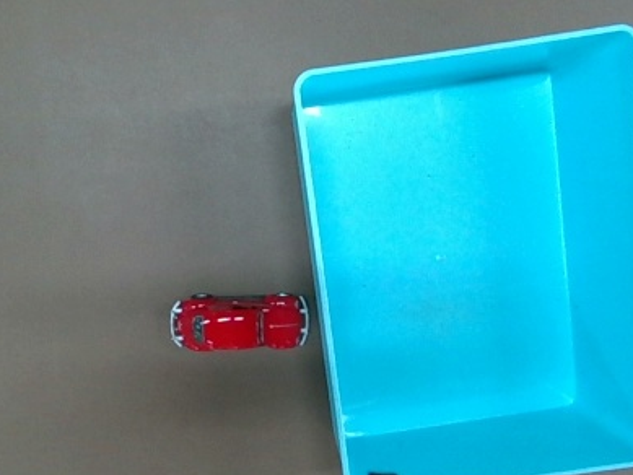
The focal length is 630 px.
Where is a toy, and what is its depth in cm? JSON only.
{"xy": [209, 322], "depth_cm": 51.2}
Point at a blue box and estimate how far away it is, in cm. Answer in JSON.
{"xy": [475, 176], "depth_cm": 53.7}
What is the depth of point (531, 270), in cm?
54.6
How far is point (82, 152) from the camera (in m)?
0.54
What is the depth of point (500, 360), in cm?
55.5
